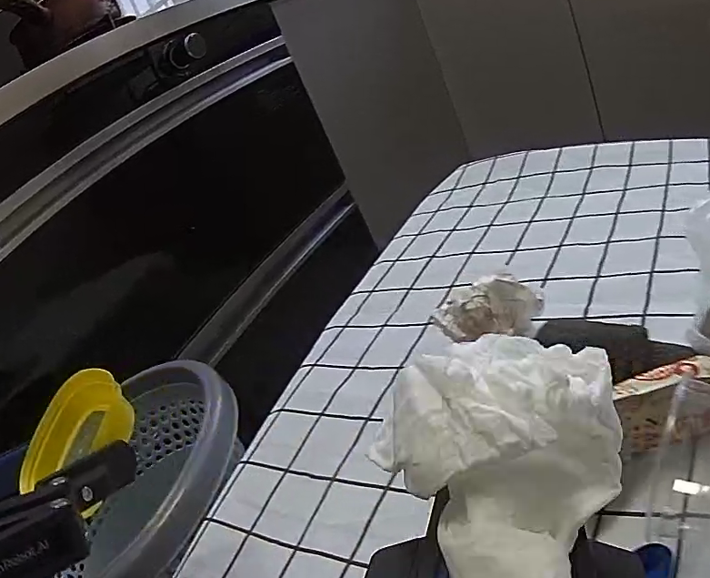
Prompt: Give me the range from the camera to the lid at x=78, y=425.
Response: 258 millimeters.

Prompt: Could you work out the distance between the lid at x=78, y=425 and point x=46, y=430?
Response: 18 millimeters

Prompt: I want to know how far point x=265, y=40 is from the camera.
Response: Roughly 850 millimeters from the viewpoint.

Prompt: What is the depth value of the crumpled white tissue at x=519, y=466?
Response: Its depth is about 93 millimeters.

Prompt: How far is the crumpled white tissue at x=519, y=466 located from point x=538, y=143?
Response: Approximately 1325 millimeters.

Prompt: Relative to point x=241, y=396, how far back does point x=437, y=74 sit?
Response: Roughly 517 millimeters.

